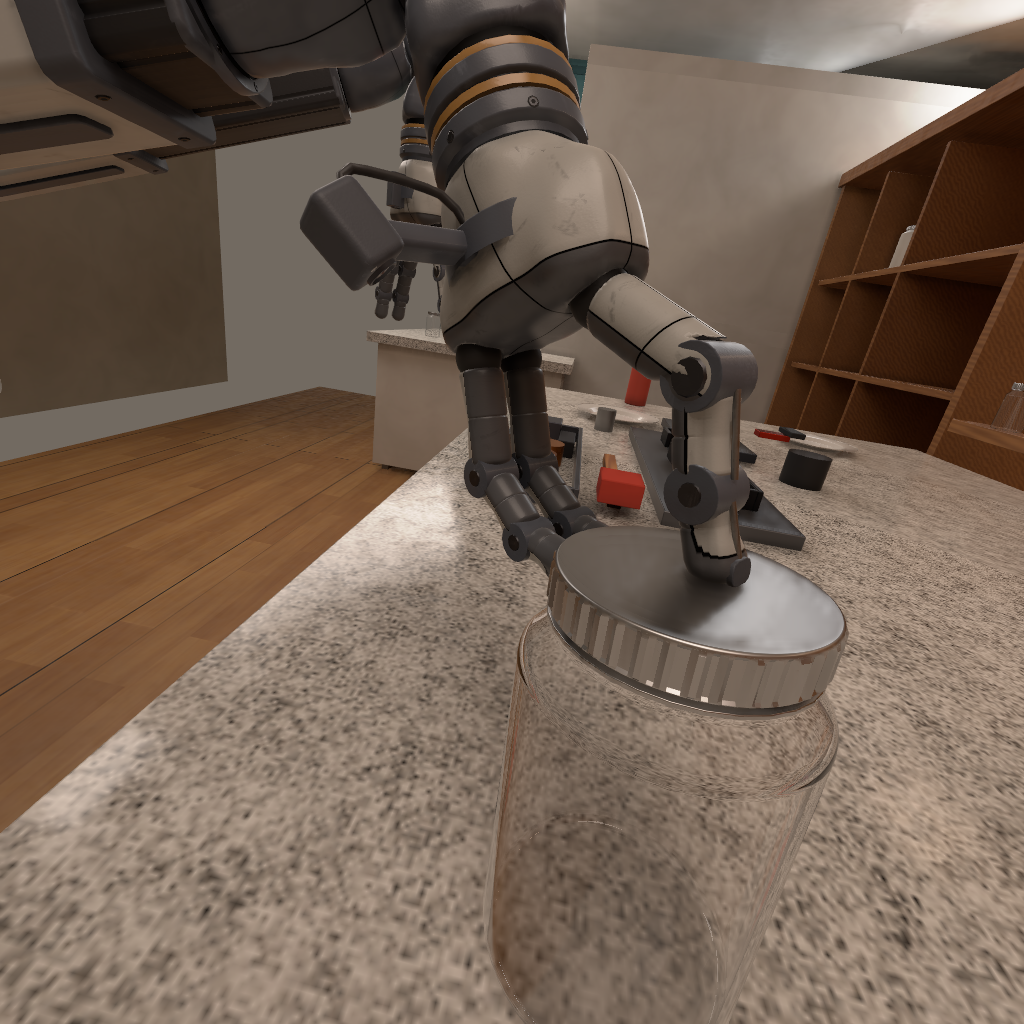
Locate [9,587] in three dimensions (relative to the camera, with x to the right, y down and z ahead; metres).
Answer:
(-1.788, 0.269, 1.812)

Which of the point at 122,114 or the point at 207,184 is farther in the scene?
the point at 207,184

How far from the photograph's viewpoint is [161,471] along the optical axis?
117.53 inches

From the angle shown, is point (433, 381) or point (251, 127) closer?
point (251, 127)

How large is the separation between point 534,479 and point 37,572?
2.479 m

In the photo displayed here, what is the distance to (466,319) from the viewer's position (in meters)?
0.195

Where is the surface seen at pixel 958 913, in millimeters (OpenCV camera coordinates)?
(209, 188, 238)

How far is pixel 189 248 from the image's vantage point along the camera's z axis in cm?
471.7

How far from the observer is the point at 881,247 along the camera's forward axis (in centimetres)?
275.2

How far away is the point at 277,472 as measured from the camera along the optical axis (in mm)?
3248

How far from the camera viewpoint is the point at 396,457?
3.523 meters

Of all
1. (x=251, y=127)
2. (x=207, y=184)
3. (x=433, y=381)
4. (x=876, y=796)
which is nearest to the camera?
(x=876, y=796)

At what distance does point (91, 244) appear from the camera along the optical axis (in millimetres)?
3807

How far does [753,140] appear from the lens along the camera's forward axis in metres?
3.081

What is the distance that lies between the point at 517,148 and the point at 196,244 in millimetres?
5994

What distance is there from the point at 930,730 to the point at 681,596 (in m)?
0.354

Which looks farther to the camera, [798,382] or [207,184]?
[207,184]

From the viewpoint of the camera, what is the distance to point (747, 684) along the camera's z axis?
0.394 ft

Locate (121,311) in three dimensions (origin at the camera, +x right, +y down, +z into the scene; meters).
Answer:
(-3.186, -1.636, 4.155)

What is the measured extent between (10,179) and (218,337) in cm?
569.3

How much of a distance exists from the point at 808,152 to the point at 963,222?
1192 millimetres

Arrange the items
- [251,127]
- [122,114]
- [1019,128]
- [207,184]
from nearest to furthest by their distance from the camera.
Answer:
1. [122,114]
2. [251,127]
3. [1019,128]
4. [207,184]

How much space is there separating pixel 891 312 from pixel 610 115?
6.695ft
